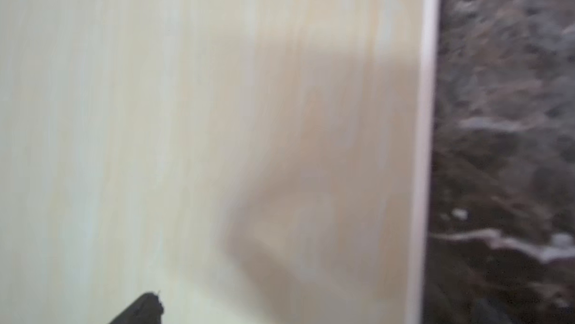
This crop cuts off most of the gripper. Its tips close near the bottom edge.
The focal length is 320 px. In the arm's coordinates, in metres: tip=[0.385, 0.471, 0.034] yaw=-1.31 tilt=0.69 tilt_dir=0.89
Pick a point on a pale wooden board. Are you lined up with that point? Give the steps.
Pale wooden board: pixel (197, 140)
Going straight down, the gripper lands at: (337, 288)
Gap right in the picture ≈ -0.060 m
Gap up in the picture ≈ 0.049 m
Picture right, in the arm's axes = (cos(yaw), sin(yaw)) = (cos(-1.31), sin(-1.31)) = (0.258, -0.966)
Picture up, in the arm's axes = (-sin(yaw), cos(yaw)) = (0.966, 0.258)
Move = gap right * picture right + gap up * picture up = -0.060 * (0.258, -0.966) + 0.049 * (0.966, 0.258) = (0.032, 0.071) m
New position = tip + move = (0.385, 0.471) + (0.032, 0.071) = (0.417, 0.542) m
Length of the move = sqrt(0.032^2 + 0.071^2) = 0.078 m
Lined up (within 0.02 m)? 0.078 >= 0.02, so no
